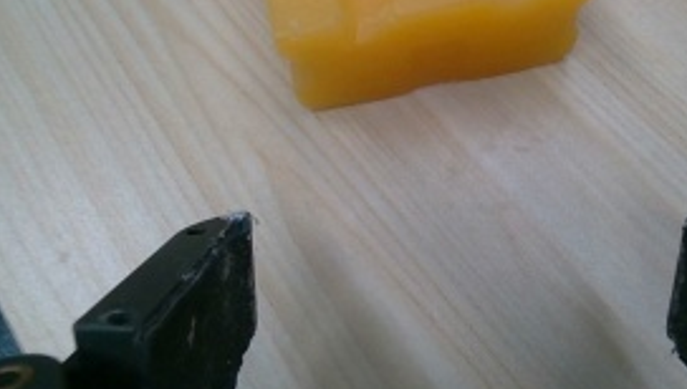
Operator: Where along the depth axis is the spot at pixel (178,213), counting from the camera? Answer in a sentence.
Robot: Its depth is about 13.7 centimeters.
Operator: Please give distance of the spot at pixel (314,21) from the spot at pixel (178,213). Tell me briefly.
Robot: Looks like 5.7 centimeters.
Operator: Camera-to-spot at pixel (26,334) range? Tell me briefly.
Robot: 13.2 centimeters.
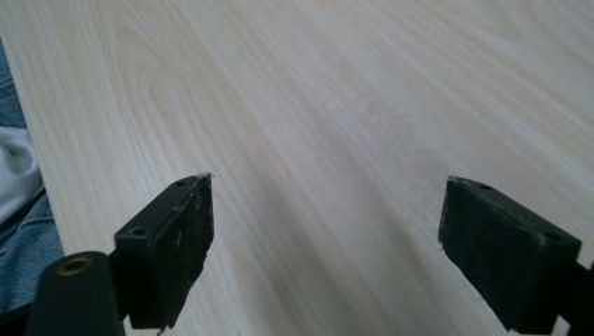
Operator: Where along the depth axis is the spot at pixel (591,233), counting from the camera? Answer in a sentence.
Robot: Its depth is about 11.5 centimeters.
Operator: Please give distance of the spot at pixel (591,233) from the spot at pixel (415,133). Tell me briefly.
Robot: Looks like 7.5 centimeters.
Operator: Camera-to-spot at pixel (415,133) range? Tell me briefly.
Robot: 13.8 centimeters.
